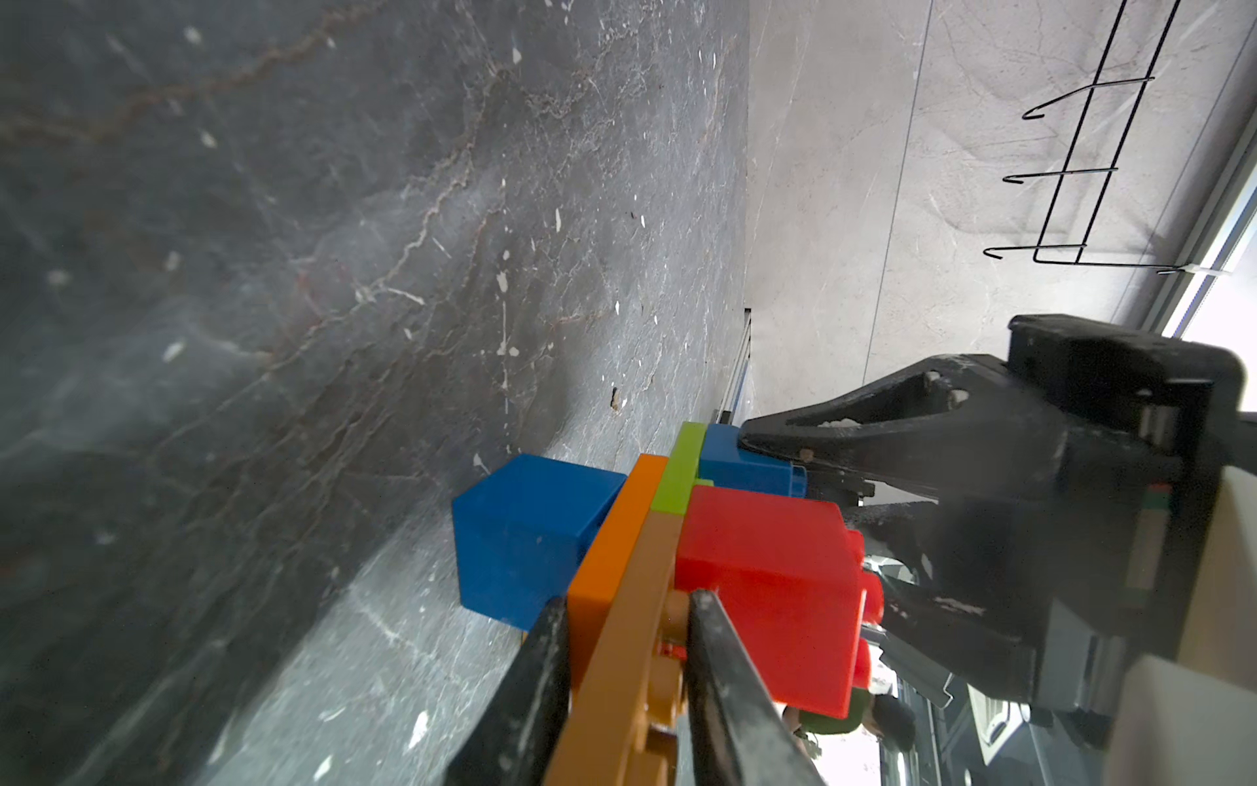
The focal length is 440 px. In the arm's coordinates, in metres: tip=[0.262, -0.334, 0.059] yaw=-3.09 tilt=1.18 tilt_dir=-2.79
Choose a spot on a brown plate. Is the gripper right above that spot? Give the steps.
Brown plate: at (633, 653)
Where the gripper would land: (499, 583)
Gap right in the image ~ -0.022 m (as if seen from straight overhead; perspective puts the point's pixel right of the landing spot)
Gap up in the image ~ 0.014 m (as if seen from straight overhead; perspective puts the point's pixel below the landing spot)
Image right, in the arm's axes = (cos(yaw), sin(yaw)) = (cos(-3.09), sin(-3.09)) = (-0.999, -0.052)
Image up, in the arm's axes = (-sin(yaw), cos(yaw)) = (0.052, -0.999)
Move = gap right * image right + gap up * image up = -0.022 * (-0.999, -0.052) + 0.014 * (0.052, -0.999) = (0.023, -0.013) m
Goal = tip + move = (0.262, -0.334) + (0.023, -0.013) = (0.285, -0.347) m
Distance to move = sqrt(0.023**2 + (-0.013)**2) = 0.026 m
Lined up (within 0.02 m)? 0.026 >= 0.02, so no
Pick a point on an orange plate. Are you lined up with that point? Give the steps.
Orange plate: at (613, 545)
Where the gripper would land: (499, 583)
Gap right in the image ~ 0.000 m
Gap up in the image ~ 0.016 m
Image right, in the arm's axes = (cos(yaw), sin(yaw)) = (cos(-3.09), sin(-3.09)) = (-0.999, -0.052)
Image up, in the arm's axes = (-sin(yaw), cos(yaw)) = (0.052, -0.999)
Move = gap right * image right + gap up * image up = 0.000 * (-0.999, -0.052) + 0.016 * (0.052, -0.999) = (0.001, -0.016) m
Goal = tip + move = (0.262, -0.334) + (0.001, -0.016) = (0.263, -0.350) m
Distance to move = sqrt(0.001**2 + (-0.016)**2) = 0.016 m
Lined up (within 0.02 m)? 0.016 < 0.02, so yes
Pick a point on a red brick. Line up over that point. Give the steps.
Red brick: at (767, 597)
Where the gripper would land: (499, 583)
Gap right in the image ~ 0.007 m
Gap up in the image ~ 0.009 m (as if seen from straight overhead; perspective puts the point's pixel below the landing spot)
Image right, in the arm's axes = (cos(yaw), sin(yaw)) = (cos(-3.09), sin(-3.09)) = (-0.999, -0.052)
Image up, in the arm's axes = (-sin(yaw), cos(yaw)) = (0.052, -0.999)
Move = gap right * image right + gap up * image up = 0.007 * (-0.999, -0.052) + 0.009 * (0.052, -0.999) = (-0.007, -0.009) m
Goal = tip + move = (0.262, -0.334) + (-0.007, -0.009) = (0.255, -0.343) m
Distance to move = sqrt((-0.007)**2 + (-0.009)**2) = 0.011 m
Lined up to begin with (within 0.02 m)? 0.011 < 0.02, so yes
